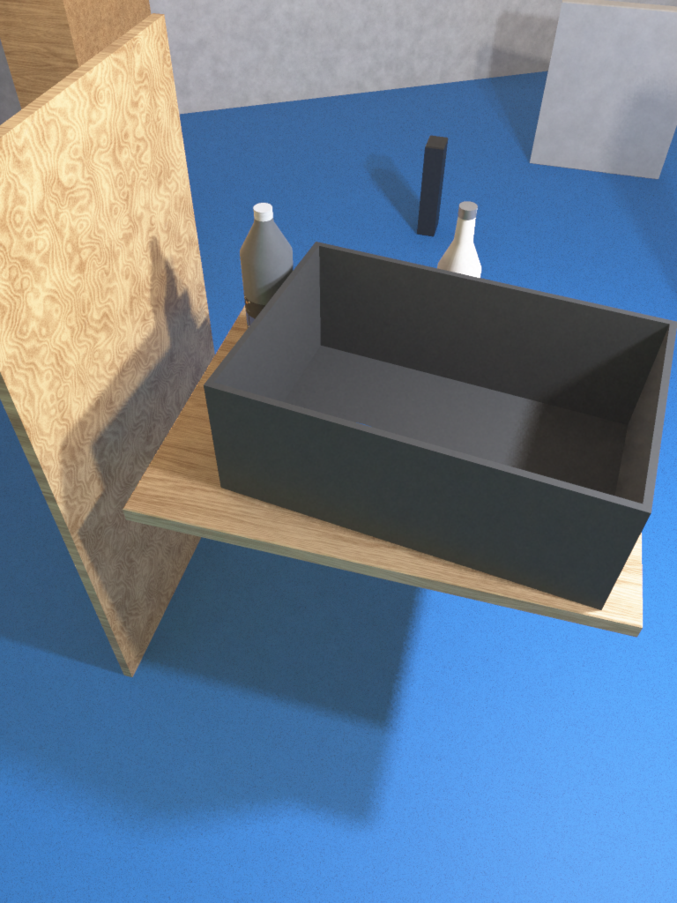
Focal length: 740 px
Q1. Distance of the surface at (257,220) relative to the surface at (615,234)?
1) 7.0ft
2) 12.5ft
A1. 1) 7.0ft

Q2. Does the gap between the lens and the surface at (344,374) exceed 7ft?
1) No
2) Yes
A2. 1) No

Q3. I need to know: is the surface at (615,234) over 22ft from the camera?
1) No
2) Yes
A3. 1) No

